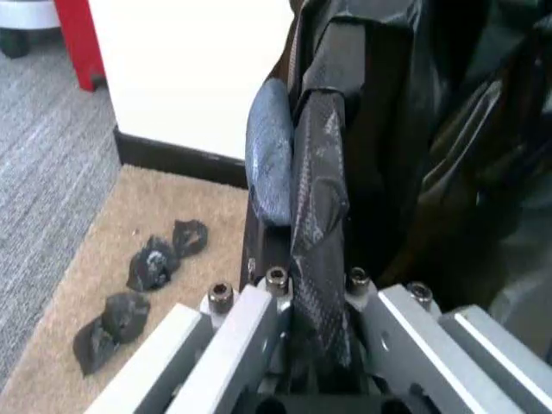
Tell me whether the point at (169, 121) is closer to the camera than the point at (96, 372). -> no
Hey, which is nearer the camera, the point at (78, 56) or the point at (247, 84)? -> the point at (247, 84)
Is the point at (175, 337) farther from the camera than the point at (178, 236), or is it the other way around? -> the point at (178, 236)
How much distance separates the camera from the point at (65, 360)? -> 0.370 m
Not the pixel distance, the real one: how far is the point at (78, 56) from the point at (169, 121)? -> 0.309 m
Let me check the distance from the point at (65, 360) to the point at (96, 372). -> 0.045 m
